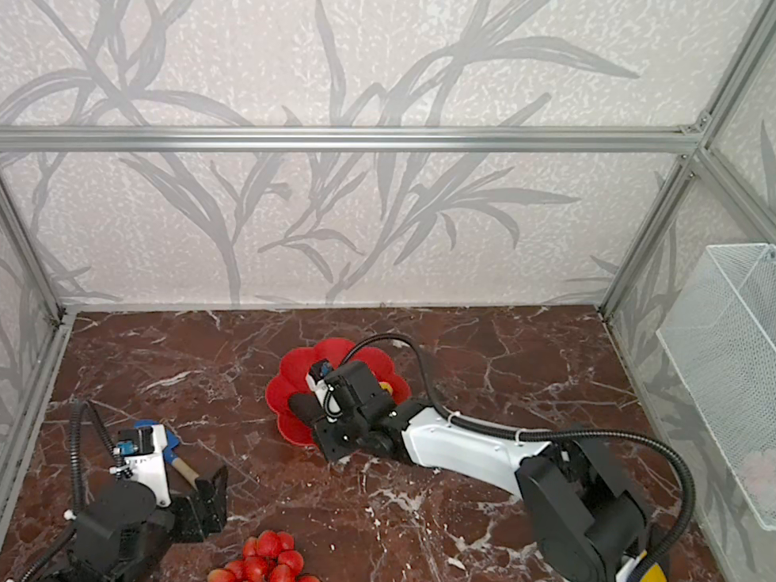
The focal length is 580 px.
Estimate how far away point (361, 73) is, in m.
0.910
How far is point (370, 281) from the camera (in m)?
1.236
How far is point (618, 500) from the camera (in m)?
0.547
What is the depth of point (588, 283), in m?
1.242
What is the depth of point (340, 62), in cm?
89.3
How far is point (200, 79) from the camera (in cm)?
91.0
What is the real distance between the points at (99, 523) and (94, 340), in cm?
73.3
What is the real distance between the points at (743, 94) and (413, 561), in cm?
87.7
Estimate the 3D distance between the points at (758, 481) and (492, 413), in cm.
40.5
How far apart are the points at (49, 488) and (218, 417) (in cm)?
30.5
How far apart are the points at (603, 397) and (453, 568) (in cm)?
47.0
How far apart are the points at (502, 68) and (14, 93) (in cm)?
76.7
